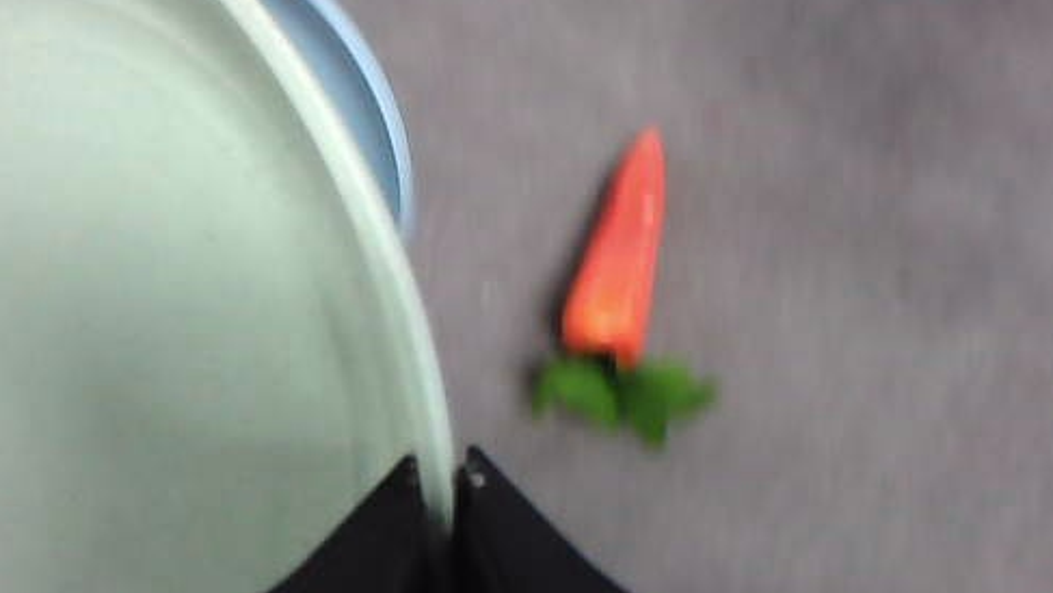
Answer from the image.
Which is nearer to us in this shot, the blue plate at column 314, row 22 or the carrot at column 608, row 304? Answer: The blue plate is in front.
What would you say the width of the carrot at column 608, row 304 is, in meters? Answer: It measures about 0.034 m.
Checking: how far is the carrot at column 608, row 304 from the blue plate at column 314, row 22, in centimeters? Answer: About 19.2 cm.
